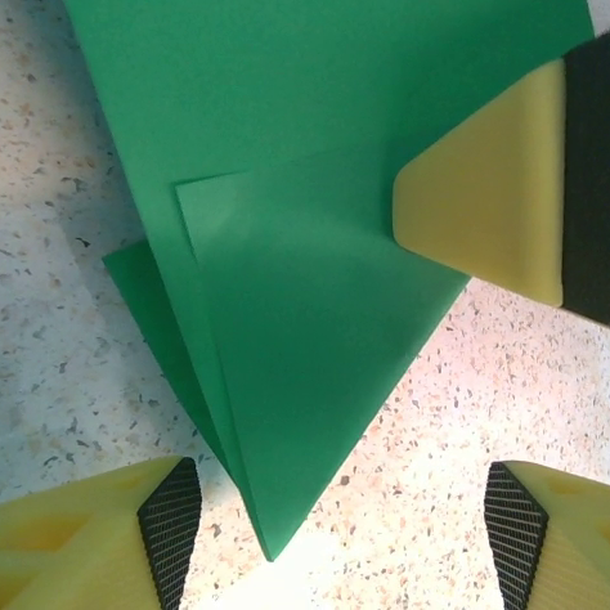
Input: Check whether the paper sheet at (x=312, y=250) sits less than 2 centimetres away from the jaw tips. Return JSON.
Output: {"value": false}
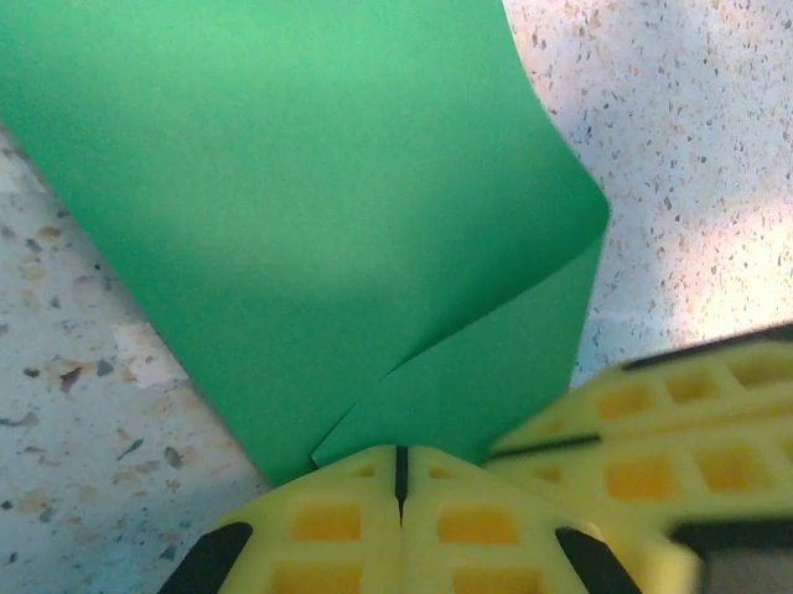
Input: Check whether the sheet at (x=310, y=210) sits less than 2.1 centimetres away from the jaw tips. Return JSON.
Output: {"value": false}
